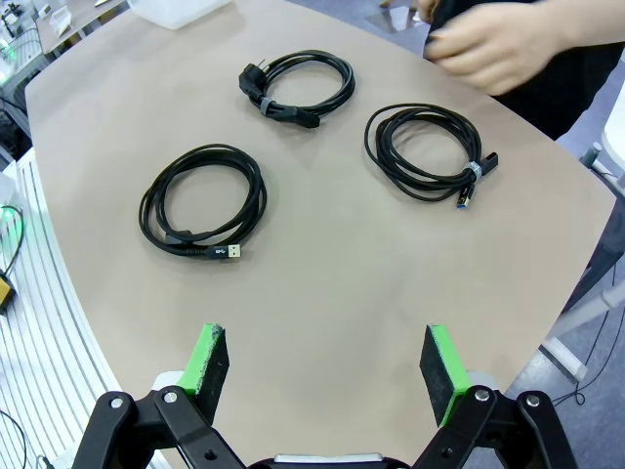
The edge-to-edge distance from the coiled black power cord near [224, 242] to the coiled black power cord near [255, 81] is 58 mm.
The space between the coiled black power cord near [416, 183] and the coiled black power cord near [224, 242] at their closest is 123 mm.
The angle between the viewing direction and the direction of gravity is 28 degrees.
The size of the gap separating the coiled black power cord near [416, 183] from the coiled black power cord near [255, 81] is 50 mm.
